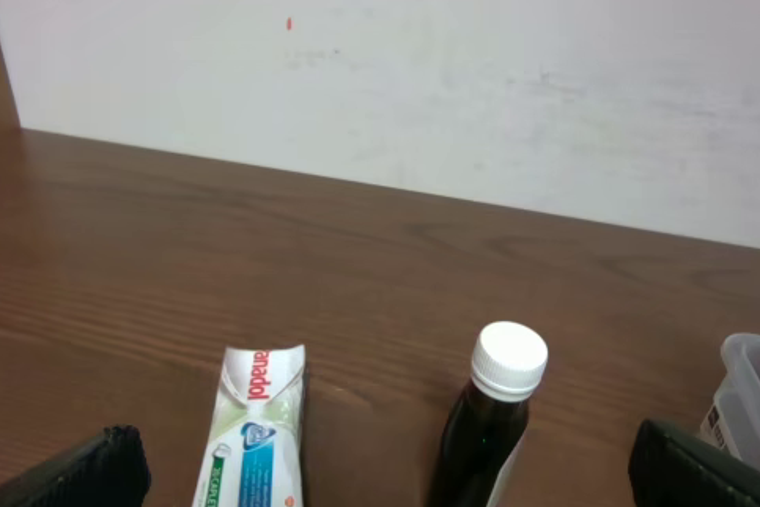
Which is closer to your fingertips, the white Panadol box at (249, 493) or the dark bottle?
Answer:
the dark bottle
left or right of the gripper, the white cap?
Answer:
right
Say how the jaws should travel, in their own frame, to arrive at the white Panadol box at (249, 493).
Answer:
left by 2.3 inches, down by 4.9 inches and forward by 3.7 inches
